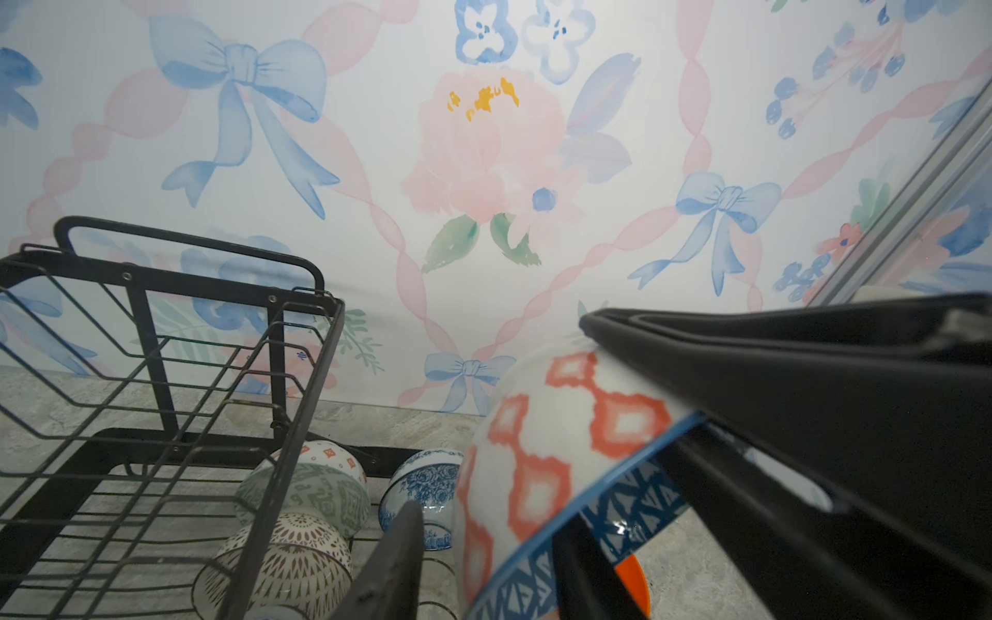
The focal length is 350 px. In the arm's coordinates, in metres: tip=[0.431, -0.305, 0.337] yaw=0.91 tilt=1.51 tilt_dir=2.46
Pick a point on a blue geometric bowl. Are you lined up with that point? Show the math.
Blue geometric bowl: pixel (541, 456)
Going straight down, the gripper lands at: (485, 519)
Offset right in the picture ≈ 0.004 m
Offset up in the picture ≈ -0.004 m
Picture right, in the arm's axes = (cos(yaw), sin(yaw)) = (cos(0.91), sin(0.91)) = (0.614, 0.790)
Picture up, in the arm's axes = (-sin(yaw), cos(yaw)) = (-0.790, 0.614)
Move = offset right * picture right + offset up * picture up = 0.004 * (0.614, 0.790) + (-0.004) * (-0.790, 0.614) = (0.006, 0.001) m
Target = tip + move = (0.431, -0.305) + (0.006, 0.001) = (0.437, -0.304) m
Distance to move = sqrt(0.006^2 + 0.001^2) = 0.006 m
Lined up (within 0.02 m)? 0.006 < 0.02, so yes
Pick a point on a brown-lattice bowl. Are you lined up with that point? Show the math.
Brown-lattice bowl: pixel (290, 558)
Going straight down, the gripper lands at: (485, 519)
Offset right in the picture ≈ -0.088 m
Offset up in the picture ≈ 0.082 m, after correcting for the viewing angle (in raw pixels, the point is below the landing spot)
Picture right, in the arm's axes = (cos(yaw), sin(yaw)) = (cos(0.91), sin(0.91)) = (0.614, 0.790)
Picture up, in the arm's axes = (-sin(yaw), cos(yaw)) = (-0.790, 0.614)
Move = offset right * picture right + offset up * picture up = -0.088 * (0.614, 0.790) + 0.082 * (-0.790, 0.614) = (-0.119, -0.019) m
Target = tip + move = (0.431, -0.305) + (-0.119, -0.019) = (0.312, -0.324) m
Distance to move = sqrt((-0.119)^2 + (-0.019)^2) = 0.121 m
Lined up (within 0.02 m)? 0.121 >= 0.02, so no
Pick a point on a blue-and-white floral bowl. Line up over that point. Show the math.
Blue-and-white floral bowl: pixel (424, 483)
Going straight down, the gripper lands at: (485, 519)
Offset right in the picture ≈ 0.005 m, after correcting for the viewing angle (in raw pixels, the point is left of the landing spot)
Offset up in the picture ≈ 0.203 m
Picture right, in the arm's axes = (cos(yaw), sin(yaw)) = (cos(0.91), sin(0.91)) = (0.614, 0.790)
Picture up, in the arm's axes = (-sin(yaw), cos(yaw)) = (-0.790, 0.614)
Move = offset right * picture right + offset up * picture up = 0.005 * (0.614, 0.790) + 0.203 * (-0.790, 0.614) = (-0.157, 0.129) m
Target = tip + move = (0.431, -0.305) + (-0.157, 0.129) = (0.274, -0.176) m
Distance to move = sqrt((-0.157)^2 + 0.129^2) = 0.203 m
Already lined up (within 0.02 m)? 0.203 >= 0.02, so no
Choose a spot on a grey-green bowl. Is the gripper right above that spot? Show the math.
Grey-green bowl: pixel (316, 494)
Going straight down, the gripper lands at: (485, 519)
Offset right in the picture ≈ -0.091 m
Offset up in the picture ≈ 0.136 m
Picture right, in the arm's axes = (cos(yaw), sin(yaw)) = (cos(0.91), sin(0.91)) = (0.614, 0.790)
Picture up, in the arm's axes = (-sin(yaw), cos(yaw)) = (-0.790, 0.614)
Move = offset right * picture right + offset up * picture up = -0.091 * (0.614, 0.790) + 0.136 * (-0.790, 0.614) = (-0.163, 0.012) m
Target = tip + move = (0.431, -0.305) + (-0.163, 0.012) = (0.268, -0.293) m
Distance to move = sqrt((-0.163)^2 + 0.012^2) = 0.163 m
Lined up (within 0.02 m)? 0.163 >= 0.02, so no
